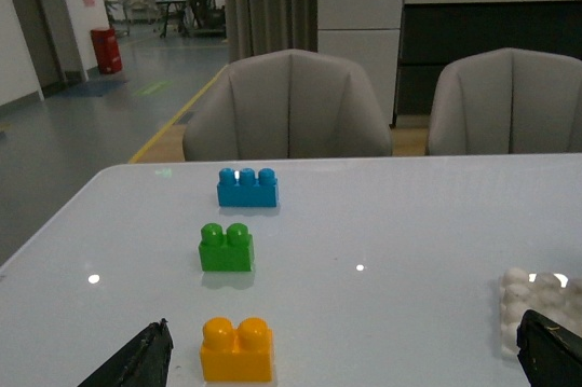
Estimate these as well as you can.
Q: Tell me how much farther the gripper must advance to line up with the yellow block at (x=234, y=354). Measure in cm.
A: approximately 19.6 centimeters
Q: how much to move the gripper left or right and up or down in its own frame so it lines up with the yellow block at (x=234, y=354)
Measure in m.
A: left 0.060 meters, down 0.220 meters
